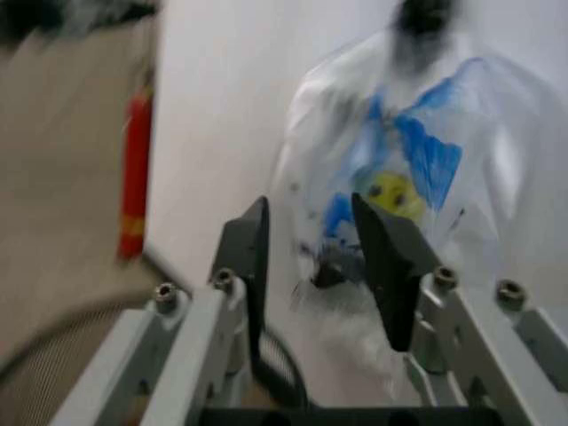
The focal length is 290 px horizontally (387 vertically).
I want to know how far the bag at (399,178) is from the camera.
0.406 m.
Work out how far pixel (414,31) is from the camera's viewpoint.
0.389 m.
the depth at pixel (335,182)?
0.450 m.
Is it pixel (319,264) or pixel (175,231) that's closer to the camera?
Pixel (319,264).
Distance of pixel (118,261) from the lens?
1.044 m.
How much distance separates the camera from pixel (558,95)?
0.330 m.
what depth is pixel (354,394) at
0.482 m.
